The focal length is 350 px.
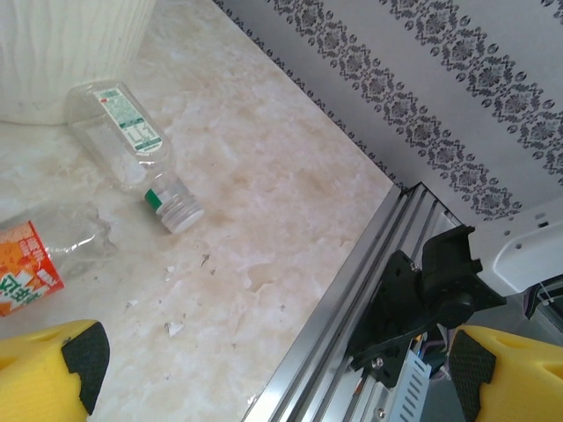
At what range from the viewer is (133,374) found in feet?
0.910

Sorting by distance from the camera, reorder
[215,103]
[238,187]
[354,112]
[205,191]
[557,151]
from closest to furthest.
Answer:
[205,191] < [238,187] < [215,103] < [557,151] < [354,112]

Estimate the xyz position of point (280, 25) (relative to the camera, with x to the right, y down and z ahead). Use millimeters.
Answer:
(9, -367, 669)

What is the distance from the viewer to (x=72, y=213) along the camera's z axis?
268 mm

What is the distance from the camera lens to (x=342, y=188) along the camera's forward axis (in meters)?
0.543

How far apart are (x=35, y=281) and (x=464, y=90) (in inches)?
24.70

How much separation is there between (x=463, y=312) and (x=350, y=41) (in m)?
0.494

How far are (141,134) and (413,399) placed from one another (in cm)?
41.9

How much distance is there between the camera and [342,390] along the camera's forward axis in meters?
0.366

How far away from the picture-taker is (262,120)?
0.528m

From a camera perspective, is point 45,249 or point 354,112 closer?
point 45,249

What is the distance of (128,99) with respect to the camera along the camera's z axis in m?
0.338

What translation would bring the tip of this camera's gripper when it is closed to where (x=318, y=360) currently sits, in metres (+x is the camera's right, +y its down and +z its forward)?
(0.045, 0.124, 0.278)

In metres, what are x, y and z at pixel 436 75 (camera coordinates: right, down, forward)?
(0.268, -0.231, 0.572)

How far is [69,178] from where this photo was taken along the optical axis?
0.332 meters

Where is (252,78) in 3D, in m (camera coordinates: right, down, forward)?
(-0.038, -0.224, 0.571)

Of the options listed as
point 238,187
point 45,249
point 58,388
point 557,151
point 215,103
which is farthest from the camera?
point 557,151

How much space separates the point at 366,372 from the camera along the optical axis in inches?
15.48

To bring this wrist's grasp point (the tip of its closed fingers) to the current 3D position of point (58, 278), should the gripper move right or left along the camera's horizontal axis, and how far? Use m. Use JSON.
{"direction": "left", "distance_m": 0.157}

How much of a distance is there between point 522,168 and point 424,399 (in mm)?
413

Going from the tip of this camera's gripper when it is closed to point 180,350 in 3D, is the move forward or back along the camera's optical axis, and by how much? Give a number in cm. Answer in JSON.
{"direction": "forward", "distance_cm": 21.1}

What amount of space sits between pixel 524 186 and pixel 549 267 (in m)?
0.352

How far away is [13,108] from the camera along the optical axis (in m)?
0.313

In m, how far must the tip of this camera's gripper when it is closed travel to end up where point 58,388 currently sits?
0.052

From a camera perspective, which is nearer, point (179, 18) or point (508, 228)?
point (508, 228)

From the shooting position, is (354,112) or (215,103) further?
(354,112)

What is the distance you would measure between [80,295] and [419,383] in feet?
1.281
